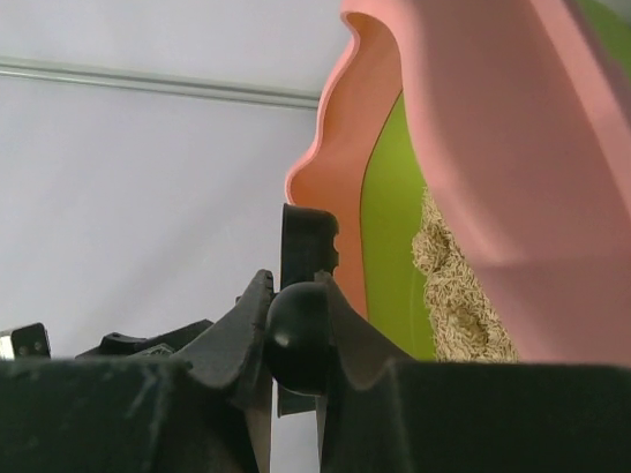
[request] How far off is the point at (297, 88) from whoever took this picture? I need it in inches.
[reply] Approx. 34.2 in.
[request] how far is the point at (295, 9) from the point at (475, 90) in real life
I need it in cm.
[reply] Approx. 52.6 cm.
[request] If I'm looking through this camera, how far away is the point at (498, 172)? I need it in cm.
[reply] Approx. 15.9 cm.
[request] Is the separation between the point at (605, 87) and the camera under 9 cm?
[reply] No.
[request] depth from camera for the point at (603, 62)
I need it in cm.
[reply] Approx. 17.0 cm.
